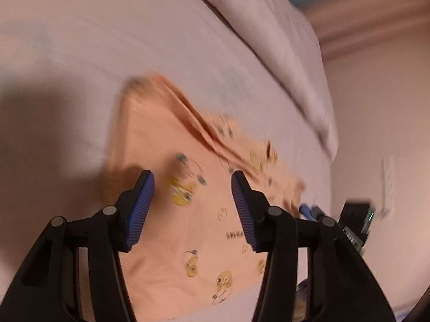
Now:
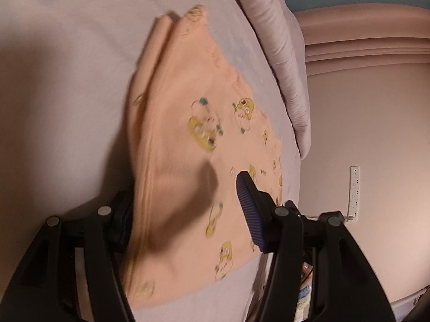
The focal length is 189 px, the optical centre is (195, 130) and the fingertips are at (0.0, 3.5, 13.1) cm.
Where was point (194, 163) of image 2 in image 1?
[168, 221]
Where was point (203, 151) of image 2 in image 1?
[180, 207]
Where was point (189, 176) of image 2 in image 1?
[164, 232]
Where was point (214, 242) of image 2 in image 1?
[206, 276]
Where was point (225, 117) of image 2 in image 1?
[207, 164]
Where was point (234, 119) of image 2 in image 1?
[220, 162]
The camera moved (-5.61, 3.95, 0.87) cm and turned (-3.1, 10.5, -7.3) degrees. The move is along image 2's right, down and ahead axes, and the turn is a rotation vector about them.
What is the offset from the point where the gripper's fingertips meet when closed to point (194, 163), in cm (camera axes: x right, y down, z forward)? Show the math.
In image 1: (168, 221)
Lens distortion: large, but it has little effect on this depth
Without the rotation = (168, 221) rotated by (3.1, -10.5, 7.3) degrees = (121, 206)
Shift in x = 121 − 194 = -73 px
Pixels from centre = 121 − 195 = -74 px
Depth = (focal length × move right − pixels from centre × move ahead) / shift = (189 × (-5.61) − (-74) × 0.87) / (-73) = (-1060.29 − (-64.38)) / (-73) = -995.91 / (-73) = 13.6 cm
Right of the camera = (x − centre x) × depth / focal length = (194 − 195) × 13.6 / 189 = -0.1 cm
Down from the camera = (y − centre y) × depth / focal length = (163 − 130) × 13.6 / 189 = 2.4 cm
Offset = (right, down, depth) − fingertips = (-0.1, 2.4, 13.6) − (0.0, 3.5, 13.1) = (-0.1, -1.1, 0.5) cm
Between the fingers? maybe
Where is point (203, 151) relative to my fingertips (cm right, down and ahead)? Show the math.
In image 1: (180, 207)
Lens distortion: small
Without the rotation = (180, 207) rotated by (3.1, -10.5, 7.3) degrees = (136, 193)
Shift in x = 136 − 203 = -67 px
Pixels from centre = 136 − 195 = -59 px
Depth = (focal length × move right − pixels from centre × move ahead) / shift = (189 × (-5.61) − (-59) × 0.87) / (-67) = (-1060.29 − (-51.33)) / (-67) = -1008.96 / (-67) = 15.1 cm
Right of the camera = (x − centre x) × depth / focal length = (203 − 195) × 15.1 / 189 = 0.6 cm
Down from the camera = (y − centre y) × depth / focal length = (151 − 130) × 15.1 / 189 = 1.7 cm
Offset = (right, down, depth) − fingertips = (0.6, 1.7, 15.1) − (0.0, 3.5, 13.1) = (0.6, -1.8, 2.0) cm
Between the fingers? no
